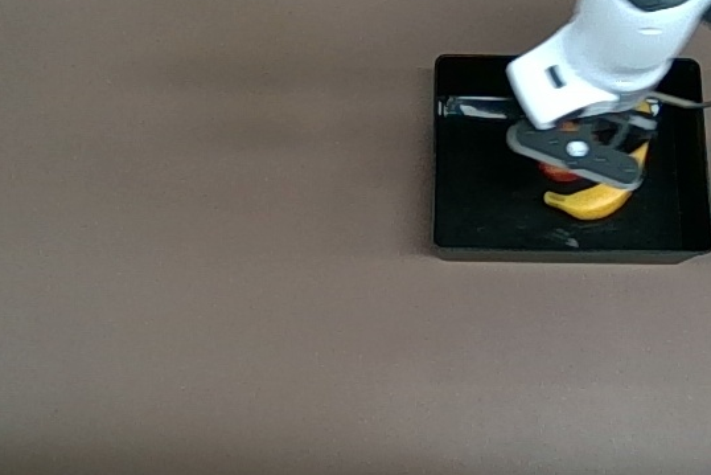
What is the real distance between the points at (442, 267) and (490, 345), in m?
0.112
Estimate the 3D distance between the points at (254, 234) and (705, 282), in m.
0.563
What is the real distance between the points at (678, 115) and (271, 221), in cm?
53.8
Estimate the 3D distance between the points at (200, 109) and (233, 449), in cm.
43.2
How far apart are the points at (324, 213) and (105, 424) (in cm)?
35.5
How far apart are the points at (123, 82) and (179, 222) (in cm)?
21.3
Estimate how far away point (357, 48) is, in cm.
116.5
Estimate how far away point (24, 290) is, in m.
1.061
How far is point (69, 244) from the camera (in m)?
1.078
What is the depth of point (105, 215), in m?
1.089
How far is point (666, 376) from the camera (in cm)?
102.5
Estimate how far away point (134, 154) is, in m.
1.115
